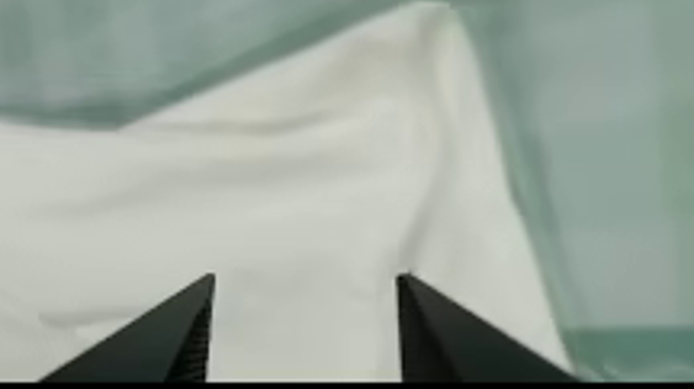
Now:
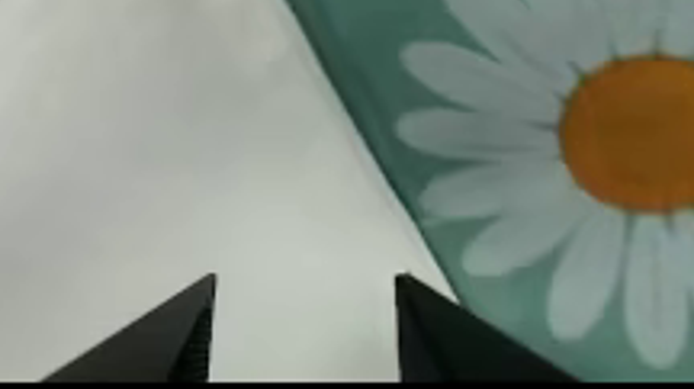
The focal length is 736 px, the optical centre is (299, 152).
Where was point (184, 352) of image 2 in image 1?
on the gripper
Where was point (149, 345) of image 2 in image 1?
on the gripper
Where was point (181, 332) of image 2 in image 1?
on the gripper
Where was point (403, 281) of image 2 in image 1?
on the gripper
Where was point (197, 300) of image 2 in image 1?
on the gripper
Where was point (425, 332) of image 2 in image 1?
on the gripper
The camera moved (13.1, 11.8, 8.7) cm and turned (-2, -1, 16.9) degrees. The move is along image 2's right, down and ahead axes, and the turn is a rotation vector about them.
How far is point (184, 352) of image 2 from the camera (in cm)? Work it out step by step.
Match in image 1: it moves with the camera, so can't triangulate
Depth ≈ 15.7 cm
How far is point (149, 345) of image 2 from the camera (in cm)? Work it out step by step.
Match in image 1: it moves with the camera, so can't triangulate
Depth ≈ 14.6 cm
